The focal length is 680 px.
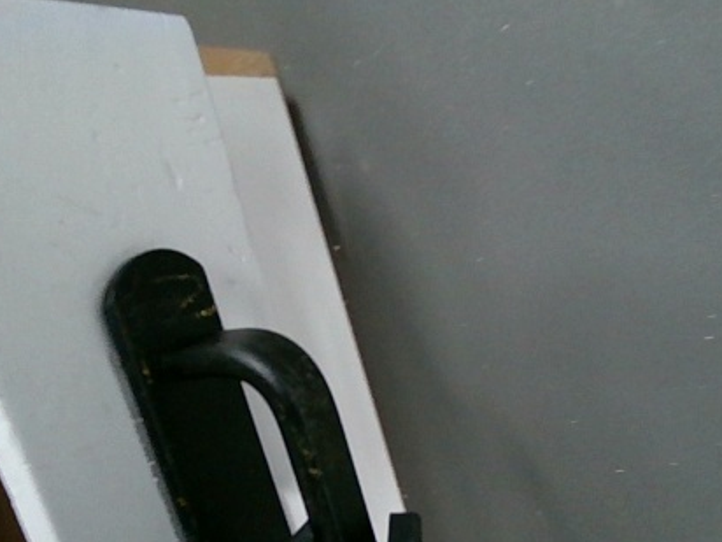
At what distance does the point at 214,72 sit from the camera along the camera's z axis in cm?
26.1

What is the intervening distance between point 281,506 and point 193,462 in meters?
0.028

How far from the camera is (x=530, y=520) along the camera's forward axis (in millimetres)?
304

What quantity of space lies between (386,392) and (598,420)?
98mm

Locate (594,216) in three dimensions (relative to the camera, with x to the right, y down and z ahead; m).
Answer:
(0.092, -0.021, 0.263)

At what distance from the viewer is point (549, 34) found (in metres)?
0.256

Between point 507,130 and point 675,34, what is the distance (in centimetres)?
6.8

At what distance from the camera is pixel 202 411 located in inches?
6.21

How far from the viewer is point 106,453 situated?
0.476 feet

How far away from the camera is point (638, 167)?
0.252 meters

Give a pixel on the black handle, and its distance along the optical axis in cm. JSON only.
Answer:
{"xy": [295, 427], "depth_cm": 13.5}

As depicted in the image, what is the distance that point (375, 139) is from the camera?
0.967 ft

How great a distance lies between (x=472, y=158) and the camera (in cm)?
27.9

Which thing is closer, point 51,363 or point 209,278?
point 51,363

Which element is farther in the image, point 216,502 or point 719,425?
point 719,425

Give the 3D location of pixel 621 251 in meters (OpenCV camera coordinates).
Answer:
(0.102, -0.007, 0.262)

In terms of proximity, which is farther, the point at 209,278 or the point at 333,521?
the point at 209,278

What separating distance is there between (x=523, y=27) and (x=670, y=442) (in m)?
0.176
